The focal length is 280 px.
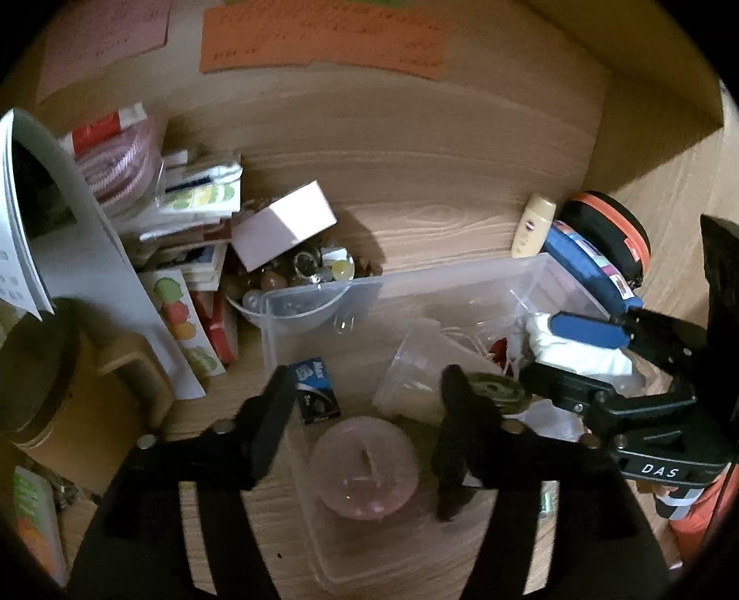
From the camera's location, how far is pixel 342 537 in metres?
0.124

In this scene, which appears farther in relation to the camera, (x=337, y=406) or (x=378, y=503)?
(x=337, y=406)

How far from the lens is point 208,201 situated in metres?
0.128

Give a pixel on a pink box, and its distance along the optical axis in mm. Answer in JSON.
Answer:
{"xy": [284, 224], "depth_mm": 179}

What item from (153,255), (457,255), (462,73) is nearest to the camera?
(153,255)

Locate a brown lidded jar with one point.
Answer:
(42, 383)

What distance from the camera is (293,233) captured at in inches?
7.22

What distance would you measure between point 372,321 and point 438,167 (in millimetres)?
176

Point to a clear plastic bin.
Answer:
(416, 282)

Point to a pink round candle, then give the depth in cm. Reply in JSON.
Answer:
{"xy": [365, 466], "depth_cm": 12.4}

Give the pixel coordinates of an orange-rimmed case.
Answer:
[610, 236]

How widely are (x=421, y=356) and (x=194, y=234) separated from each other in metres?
0.139

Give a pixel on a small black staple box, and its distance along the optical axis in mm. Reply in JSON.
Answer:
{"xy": [314, 393], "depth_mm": 190}

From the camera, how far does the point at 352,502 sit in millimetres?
114

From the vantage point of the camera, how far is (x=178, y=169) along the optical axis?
0.136 meters

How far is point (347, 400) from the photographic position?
197 millimetres

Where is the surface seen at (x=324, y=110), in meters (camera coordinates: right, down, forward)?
(-0.037, -0.156, 0.194)

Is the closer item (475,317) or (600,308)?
(600,308)

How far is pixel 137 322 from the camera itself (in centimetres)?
11.9

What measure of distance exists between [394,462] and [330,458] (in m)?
0.033

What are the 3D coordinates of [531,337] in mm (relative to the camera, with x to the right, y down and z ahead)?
(114, 26, 174)

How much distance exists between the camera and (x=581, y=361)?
0.496 feet

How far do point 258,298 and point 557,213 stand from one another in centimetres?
44.2
